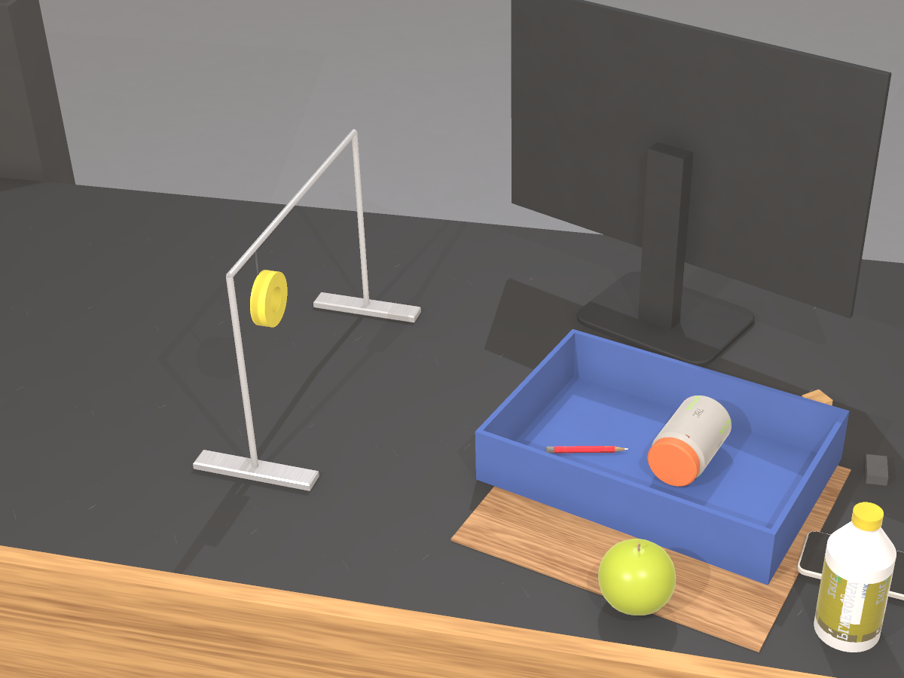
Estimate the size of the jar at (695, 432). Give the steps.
Actual size ≈ 12.3 cm
Opposite edges: (660, 479), (718, 403)
Size in the image = √((718 − 660)² + (479 − 403)²) = 96 px
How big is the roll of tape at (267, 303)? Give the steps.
Actual size ≈ 6.5 cm
Opposite edges: (264, 325), (272, 271)
Size in the image = √((272 − 264)² + (325 − 271)²) = 55 px
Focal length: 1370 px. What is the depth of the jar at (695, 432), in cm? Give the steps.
Depth = focal length × actual size ÷ size in the image = 1370 × 12.3 ÷ 96 = 175.5 cm
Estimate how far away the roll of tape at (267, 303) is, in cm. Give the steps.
Depth = focal length × actual size ÷ size in the image = 1370 × 6.5 ÷ 55 = 161.9 cm
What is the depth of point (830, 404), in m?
1.790
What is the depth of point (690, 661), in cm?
112.3
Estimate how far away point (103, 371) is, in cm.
193.5
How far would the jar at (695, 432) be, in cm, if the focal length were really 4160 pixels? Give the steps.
Depth = focal length × actual size ÷ size in the image = 4160 × 12.3 ÷ 96 = 533.0 cm
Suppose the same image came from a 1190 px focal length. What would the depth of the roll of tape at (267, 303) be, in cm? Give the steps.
Depth = focal length × actual size ÷ size in the image = 1190 × 6.5 ÷ 55 = 140.6 cm
